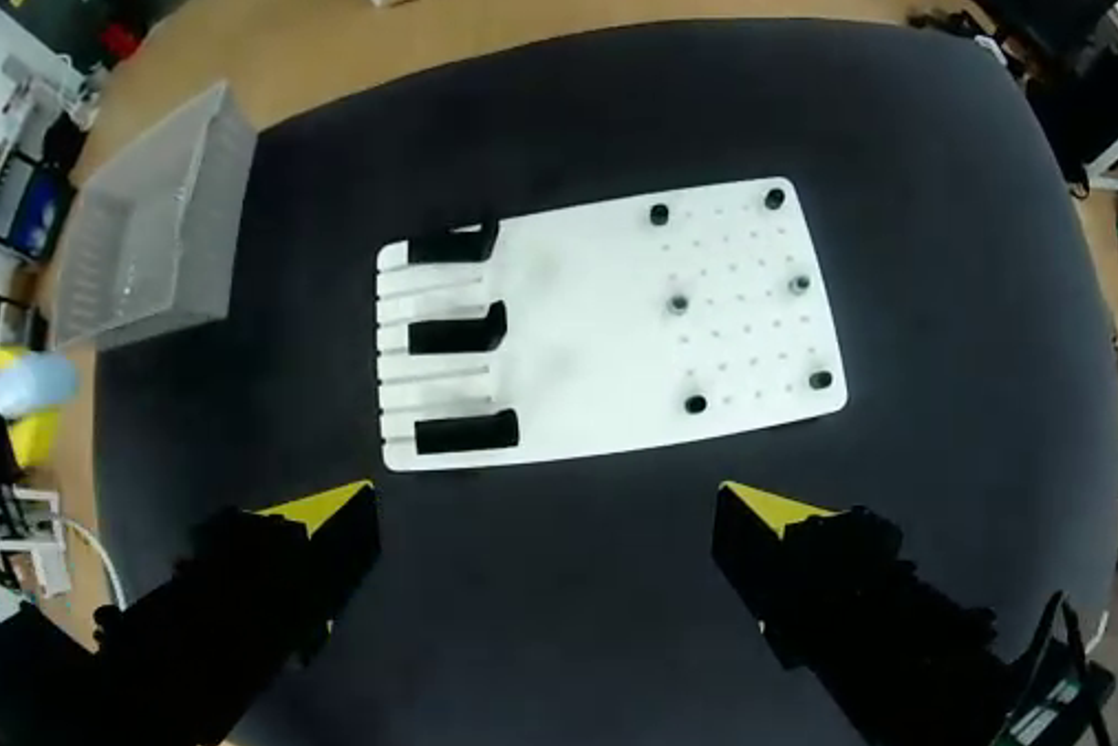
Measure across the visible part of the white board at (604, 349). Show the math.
Real span ≈ 15.8 cm
Edge pixels: (582, 207), (620, 451)
Apparent span = √((620 − 582)² + (451 − 207)²) = 247 px
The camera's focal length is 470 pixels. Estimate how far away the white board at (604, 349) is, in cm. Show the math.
Distance = focal length × real span ÷ apparent span = 470 × 15.8 ÷ 247 = 30.1 cm
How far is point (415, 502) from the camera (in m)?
0.280
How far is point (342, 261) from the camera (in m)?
0.330
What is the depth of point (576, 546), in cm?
25.9
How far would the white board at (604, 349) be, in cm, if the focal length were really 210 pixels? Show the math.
Distance = focal length × real span ÷ apparent span = 210 × 15.8 ÷ 247 = 13.4 cm
